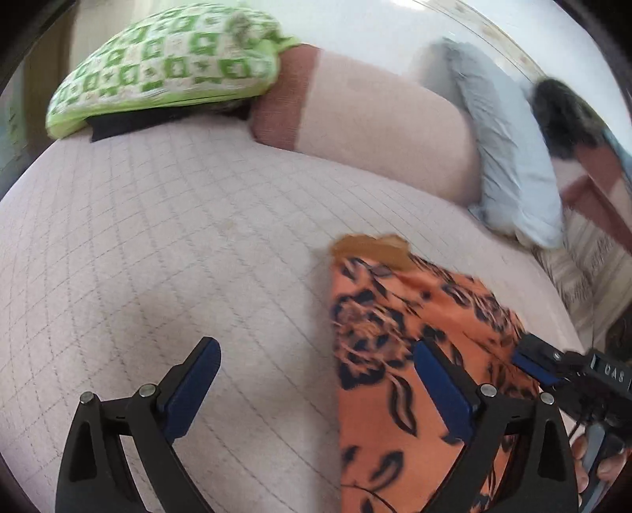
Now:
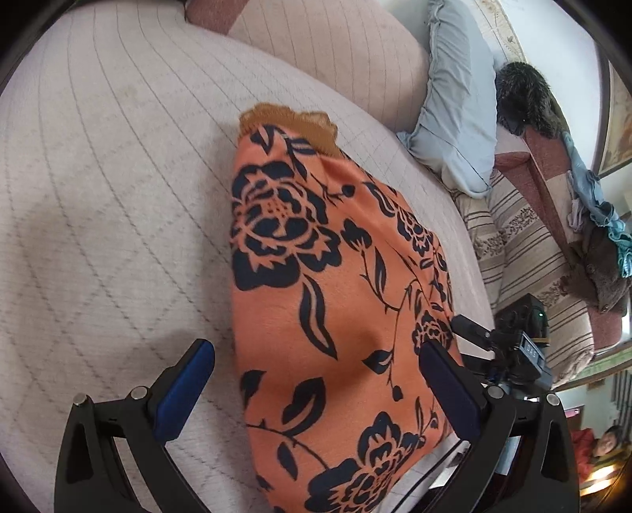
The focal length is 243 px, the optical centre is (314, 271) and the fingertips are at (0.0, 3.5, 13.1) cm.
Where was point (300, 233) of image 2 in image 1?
[386, 344]
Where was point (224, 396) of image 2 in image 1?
[328, 467]
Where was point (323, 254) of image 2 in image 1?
[405, 357]
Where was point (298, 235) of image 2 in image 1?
[384, 346]
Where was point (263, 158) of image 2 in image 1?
[352, 288]
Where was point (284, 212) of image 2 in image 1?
[372, 330]
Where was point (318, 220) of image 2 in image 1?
[399, 331]
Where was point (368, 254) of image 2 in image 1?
[444, 348]
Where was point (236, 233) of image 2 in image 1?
[338, 349]
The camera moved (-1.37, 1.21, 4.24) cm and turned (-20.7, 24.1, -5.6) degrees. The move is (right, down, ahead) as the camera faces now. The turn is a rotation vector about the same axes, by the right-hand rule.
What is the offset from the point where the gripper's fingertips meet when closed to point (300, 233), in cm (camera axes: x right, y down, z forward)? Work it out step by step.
In image 1: (386, 344)
Lens distortion: too large to triangulate
Depth ≈ 11.6 cm
Right of the camera = (x - centre x) · depth / focal length = (300 - 314) · 11.6 / 243 = -0.7 cm
Down from the camera = (y - centre y) · depth / focal length = (233 - 271) · 11.6 / 243 = -1.8 cm
Offset = (right, down, depth) - fingertips = (-0.7, -1.8, 11.6) - (0.0, 3.5, 13.1) = (-0.7, -5.3, -1.5) cm
If I closed now, would that point be between the fingertips? no
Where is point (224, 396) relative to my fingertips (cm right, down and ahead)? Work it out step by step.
In image 1: (328, 467)
Lens distortion: too large to triangulate
Depth ≈ 11.7 cm
Right of the camera ≈ -5.1 cm
Down from the camera ≈ 7.0 cm
Offset = (right, down, depth) - fingertips = (-5.1, 7.0, 11.7) - (0.0, 3.5, 13.1) = (-5.1, 3.5, -1.4) cm
If I closed now, would that point be between the fingertips? no
